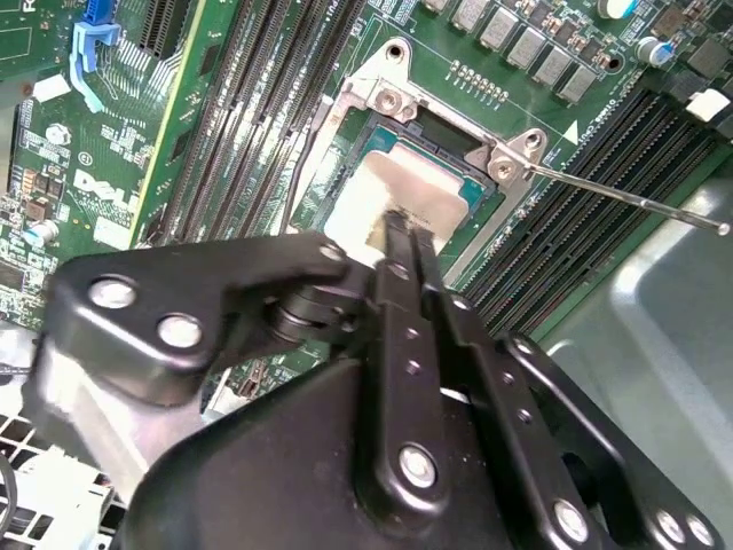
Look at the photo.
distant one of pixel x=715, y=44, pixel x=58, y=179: pixel x=58, y=179
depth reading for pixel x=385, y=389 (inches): 2.8
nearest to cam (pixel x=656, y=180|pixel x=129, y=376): pixel x=129, y=376
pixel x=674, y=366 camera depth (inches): 5.8
